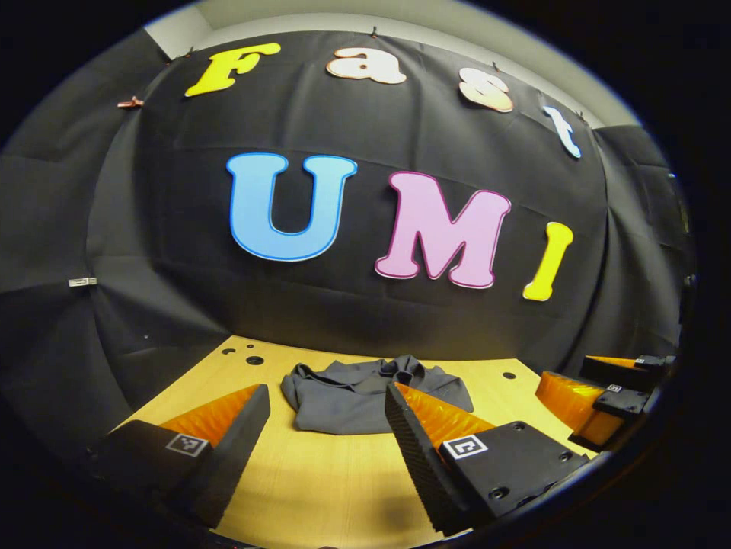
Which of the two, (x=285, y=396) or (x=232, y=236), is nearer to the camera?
(x=285, y=396)

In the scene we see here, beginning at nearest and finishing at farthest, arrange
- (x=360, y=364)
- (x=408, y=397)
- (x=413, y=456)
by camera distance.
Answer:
(x=413, y=456)
(x=408, y=397)
(x=360, y=364)

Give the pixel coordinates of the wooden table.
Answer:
(315, 487)

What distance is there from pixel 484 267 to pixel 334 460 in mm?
625

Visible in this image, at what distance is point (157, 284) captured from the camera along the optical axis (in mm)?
581

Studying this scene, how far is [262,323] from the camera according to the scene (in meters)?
0.684

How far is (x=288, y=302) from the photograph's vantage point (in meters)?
0.663

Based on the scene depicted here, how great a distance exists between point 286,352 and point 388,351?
1.053 ft

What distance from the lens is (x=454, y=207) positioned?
571mm

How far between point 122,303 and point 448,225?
1001mm

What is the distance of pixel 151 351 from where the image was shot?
537 mm

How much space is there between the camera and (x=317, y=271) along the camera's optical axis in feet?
2.060

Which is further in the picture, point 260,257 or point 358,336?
point 358,336

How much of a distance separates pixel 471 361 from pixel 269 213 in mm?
836

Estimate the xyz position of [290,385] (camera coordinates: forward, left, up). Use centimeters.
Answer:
(50.9, 17.2, -30.3)

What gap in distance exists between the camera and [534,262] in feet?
2.046

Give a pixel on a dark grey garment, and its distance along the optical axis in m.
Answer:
[360, 396], 0.515 m

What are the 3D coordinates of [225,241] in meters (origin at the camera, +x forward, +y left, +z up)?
(0.585, 0.382, 0.107)

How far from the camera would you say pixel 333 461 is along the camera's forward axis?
0.298 metres
